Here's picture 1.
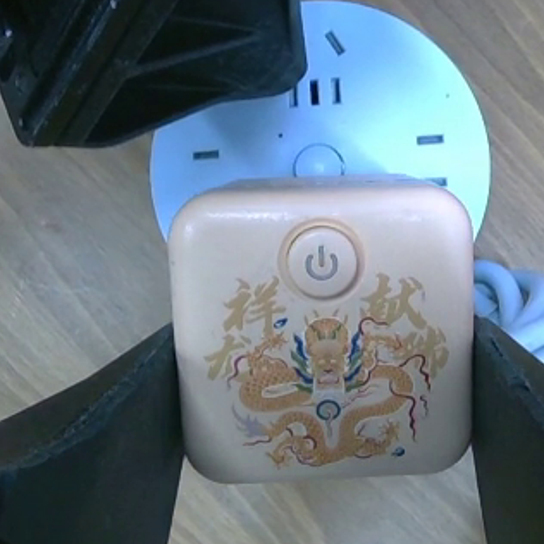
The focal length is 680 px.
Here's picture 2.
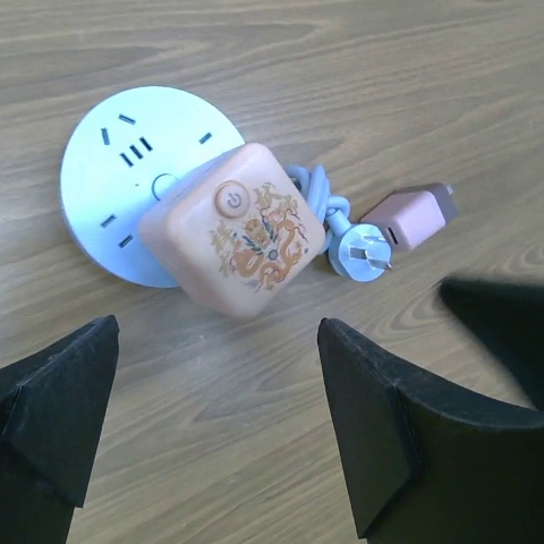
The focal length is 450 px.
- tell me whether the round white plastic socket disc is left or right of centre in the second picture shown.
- left
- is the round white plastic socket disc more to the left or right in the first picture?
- right
